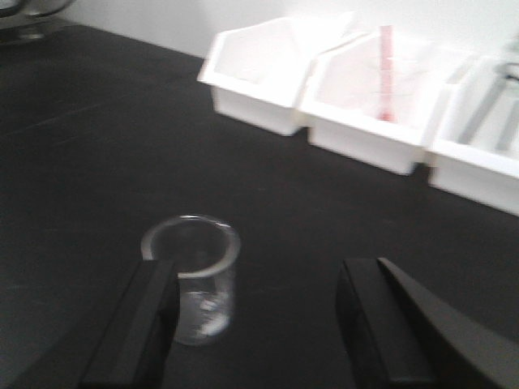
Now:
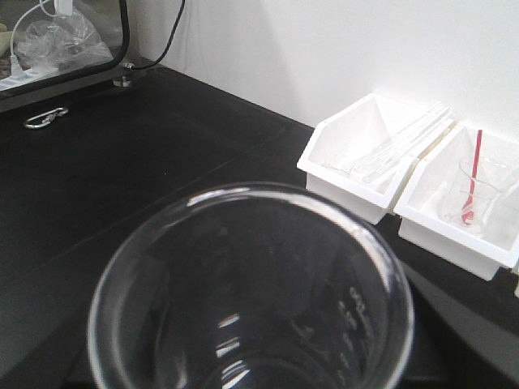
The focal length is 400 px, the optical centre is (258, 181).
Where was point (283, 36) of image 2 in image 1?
out of view
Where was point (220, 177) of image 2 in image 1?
[121, 105]
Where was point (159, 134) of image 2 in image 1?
[59, 72]
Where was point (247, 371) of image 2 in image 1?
out of view
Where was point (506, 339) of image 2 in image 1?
on the gripper
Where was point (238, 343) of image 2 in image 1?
out of view
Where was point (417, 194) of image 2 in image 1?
[326, 93]
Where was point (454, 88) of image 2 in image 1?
out of view
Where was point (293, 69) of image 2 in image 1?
[208, 0]
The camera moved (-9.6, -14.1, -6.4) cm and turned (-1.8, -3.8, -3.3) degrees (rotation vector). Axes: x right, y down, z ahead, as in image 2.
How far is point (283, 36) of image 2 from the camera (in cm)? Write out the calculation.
In image 1: out of view, so can't triangulate
Depth ≈ 80.1 cm
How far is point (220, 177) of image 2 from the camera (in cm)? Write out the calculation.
In image 1: (121, 105)
Lens distortion: small
Without the rotation = (121, 105) rotated by (1.8, 3.8, 3.3) degrees = (154, 87)
Shift in y = 87 - 177 = -90 px
Pixels from centre = 87 - 181 = -94 px
Depth = (focal length * move down - pixels from centre * move ahead) / shift = (400 * (-14.1) - (-94) * (-6.4)) / (-90) = (-5640 - 601.6) / (-90) = -6241.6 / (-90) = 69.4 cm
